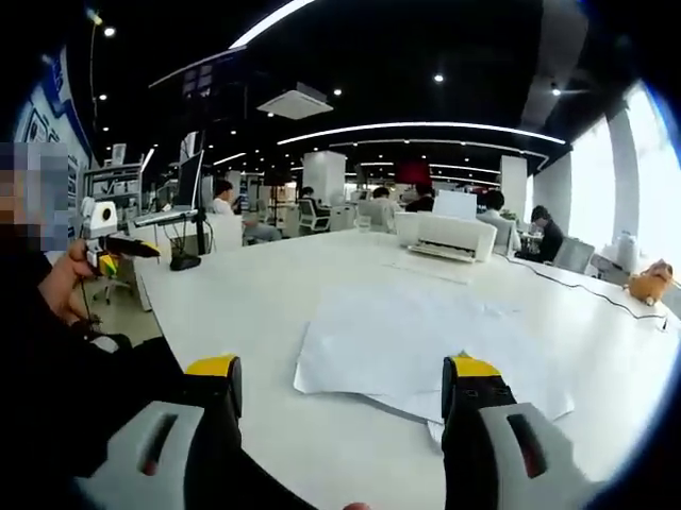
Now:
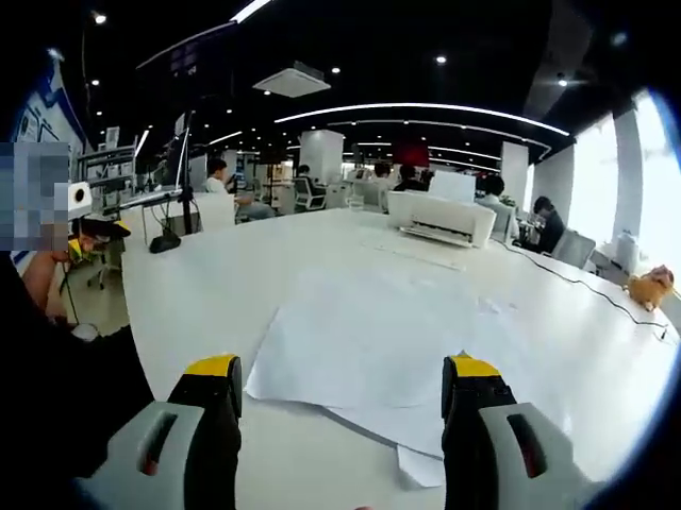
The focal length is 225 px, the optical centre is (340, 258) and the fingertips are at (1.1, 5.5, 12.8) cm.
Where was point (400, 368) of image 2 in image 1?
[421, 363]
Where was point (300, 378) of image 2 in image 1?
[340, 374]
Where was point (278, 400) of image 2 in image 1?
[323, 392]
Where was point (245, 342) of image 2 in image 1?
[282, 348]
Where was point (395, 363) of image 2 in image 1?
[415, 359]
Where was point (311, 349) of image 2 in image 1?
[344, 351]
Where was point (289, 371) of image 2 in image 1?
[331, 369]
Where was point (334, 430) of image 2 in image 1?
[373, 413]
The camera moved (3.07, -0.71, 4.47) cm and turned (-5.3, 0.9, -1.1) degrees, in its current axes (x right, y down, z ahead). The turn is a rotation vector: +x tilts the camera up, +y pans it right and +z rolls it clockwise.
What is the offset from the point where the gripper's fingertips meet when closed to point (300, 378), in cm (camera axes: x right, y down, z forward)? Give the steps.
Match in image 1: (340, 374)
Lens distortion: too large to triangulate
Depth ≈ 18.3 cm
Right of the camera ≈ -3.7 cm
Down from the camera ≈ 11.1 cm
From the fingertips = (right, down, depth) - fingertips = (-3.7, 11.1, 18.3) - (1.1, 5.5, 12.8) = (-4.8, 5.6, 5.5) cm
If I closed now, would that point be between the fingertips? no
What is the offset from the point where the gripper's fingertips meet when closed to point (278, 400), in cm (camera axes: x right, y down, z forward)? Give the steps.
Match in image 1: (323, 392)
Lens distortion: too large to triangulate
Depth ≈ 15.9 cm
Right of the camera ≈ -5.4 cm
Down from the camera ≈ 12.1 cm
From the fingertips = (right, down, depth) - fingertips = (-5.4, 12.1, 15.9) - (1.1, 5.5, 12.8) = (-6.5, 6.6, 3.1) cm
If I closed now, would that point be between the fingertips? no
